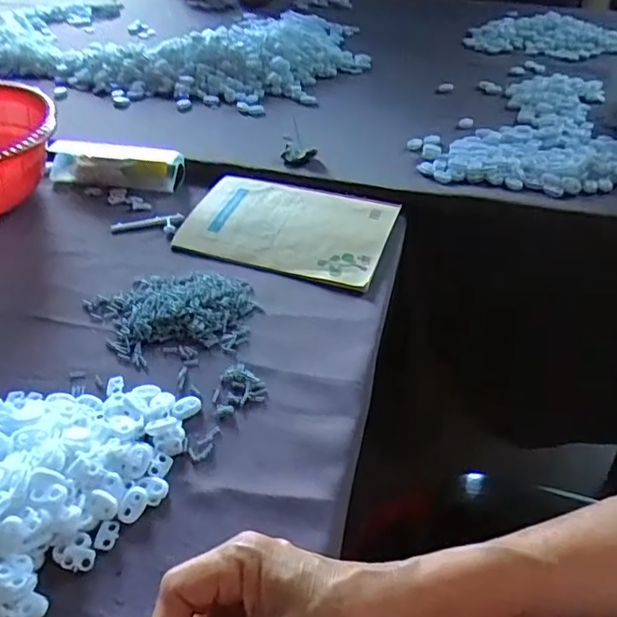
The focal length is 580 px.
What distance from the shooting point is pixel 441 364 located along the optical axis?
0.825 meters

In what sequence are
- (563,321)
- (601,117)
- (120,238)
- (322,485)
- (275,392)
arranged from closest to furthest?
(322,485) → (275,392) → (120,238) → (563,321) → (601,117)

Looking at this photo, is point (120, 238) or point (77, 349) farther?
point (120, 238)

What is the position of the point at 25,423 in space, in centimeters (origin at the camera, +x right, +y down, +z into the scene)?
(-19.6, 7.9, 40.1)

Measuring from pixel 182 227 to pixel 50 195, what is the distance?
184 millimetres

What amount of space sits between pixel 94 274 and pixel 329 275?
0.754ft

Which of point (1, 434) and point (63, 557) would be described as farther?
point (1, 434)

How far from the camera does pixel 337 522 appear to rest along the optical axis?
371mm

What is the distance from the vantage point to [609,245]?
629mm

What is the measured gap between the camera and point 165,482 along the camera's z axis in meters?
0.386

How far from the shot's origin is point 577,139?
2.422ft

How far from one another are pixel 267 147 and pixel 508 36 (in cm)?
61.7

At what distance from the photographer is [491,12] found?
4.005ft

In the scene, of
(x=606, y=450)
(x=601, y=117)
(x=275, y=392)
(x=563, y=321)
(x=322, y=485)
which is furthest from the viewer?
(x=606, y=450)

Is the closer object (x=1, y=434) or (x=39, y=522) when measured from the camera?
(x=39, y=522)

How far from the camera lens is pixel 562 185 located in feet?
2.129

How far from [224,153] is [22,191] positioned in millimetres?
237

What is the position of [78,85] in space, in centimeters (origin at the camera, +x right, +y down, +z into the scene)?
(-35.6, -34.5, 89.7)

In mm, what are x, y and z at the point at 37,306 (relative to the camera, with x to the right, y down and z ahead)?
(-249, -2, 532)

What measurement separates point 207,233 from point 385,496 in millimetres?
534

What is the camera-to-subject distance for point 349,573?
284mm

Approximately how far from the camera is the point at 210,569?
279mm

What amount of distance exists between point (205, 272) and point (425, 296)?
0.318m
